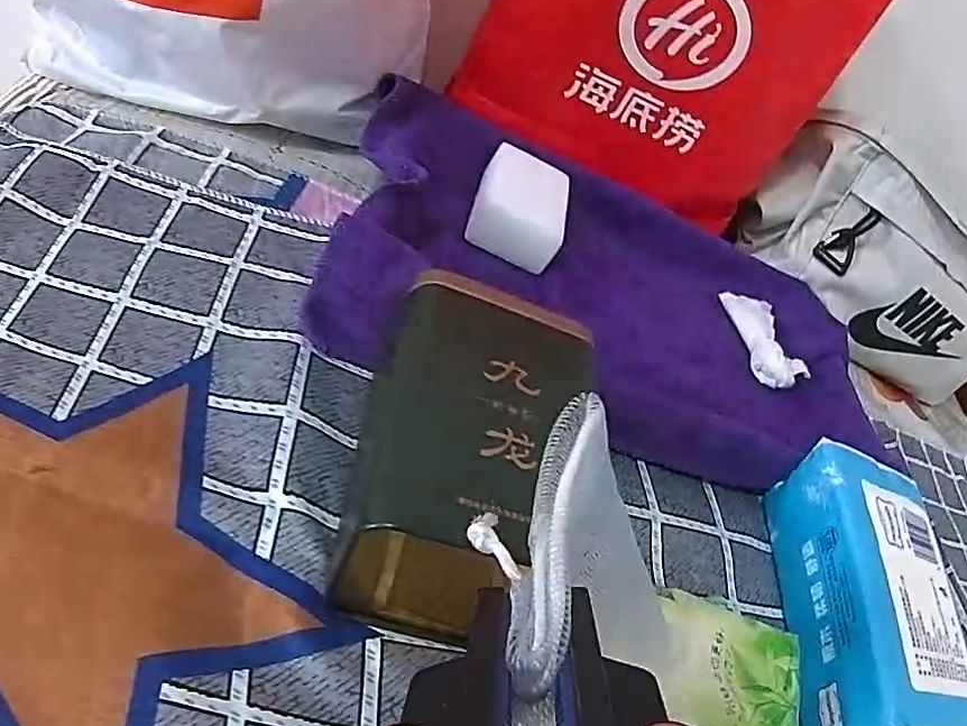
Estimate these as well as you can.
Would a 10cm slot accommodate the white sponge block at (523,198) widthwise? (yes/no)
yes
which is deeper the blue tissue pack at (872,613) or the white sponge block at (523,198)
the white sponge block
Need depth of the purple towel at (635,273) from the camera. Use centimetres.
45.0cm
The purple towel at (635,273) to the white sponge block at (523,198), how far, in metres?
0.106m
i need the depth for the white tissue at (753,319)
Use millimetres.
468mm
